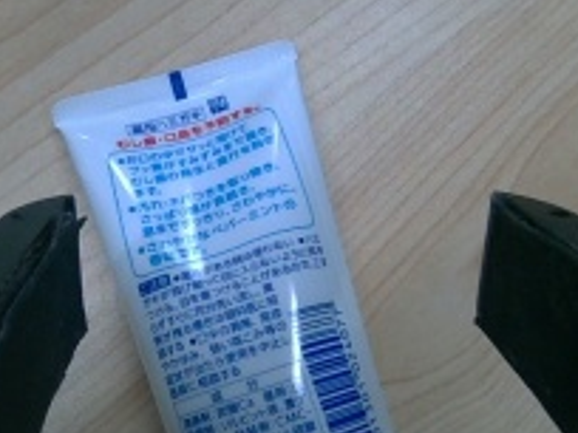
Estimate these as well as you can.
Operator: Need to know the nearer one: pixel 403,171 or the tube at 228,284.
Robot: The tube at 228,284.
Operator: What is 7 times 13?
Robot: It is 91
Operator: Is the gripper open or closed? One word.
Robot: Open
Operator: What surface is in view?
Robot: A light wood-grain surface
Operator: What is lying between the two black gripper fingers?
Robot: A white tube with blue and red printing is lying between them.
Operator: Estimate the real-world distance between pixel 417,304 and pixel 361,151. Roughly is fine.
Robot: 4 centimetres.
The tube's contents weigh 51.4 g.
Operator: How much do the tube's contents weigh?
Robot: The tube's contents weigh 51.4 g.
